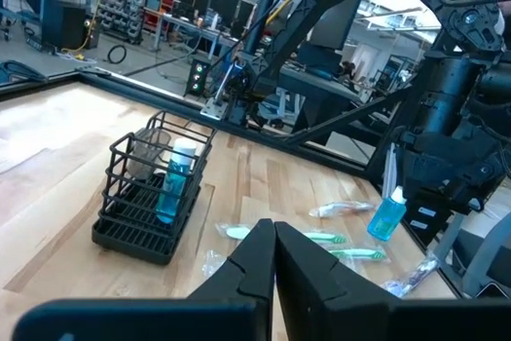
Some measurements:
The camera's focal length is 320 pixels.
If the white cap at [185, 146] were turned to face the small bottle at [392, 208], would it be facing to the right or left in the photo?
=> right
Does the small bottle at [392, 208] fall inside the right half of the frame?
=> yes
If you ran a tape measure from the lens to each object, which of the white cap at [185, 146] or the small bottle at [392, 208] would give the larger reading?
=> the small bottle
Suppose a laser rangefinder on the camera measures both. Which reflection returns later, the white cap at [185, 146] or the small bottle at [392, 208]?
=> the small bottle
